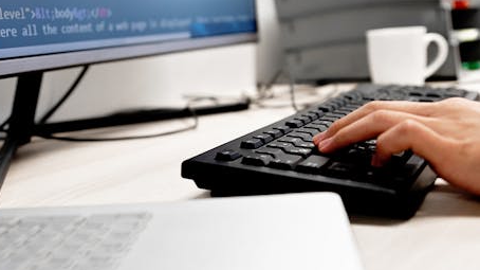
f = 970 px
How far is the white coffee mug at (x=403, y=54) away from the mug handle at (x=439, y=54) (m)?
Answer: Measured in 3D, the distance from the white coffee mug at (x=403, y=54) to the mug handle at (x=439, y=54) is 0.11 metres.
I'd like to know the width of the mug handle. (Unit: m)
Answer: In reality, the mug handle is 0.03 metres wide.
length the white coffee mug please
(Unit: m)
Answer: The longest visible dimension of the white coffee mug is 0.11 metres.
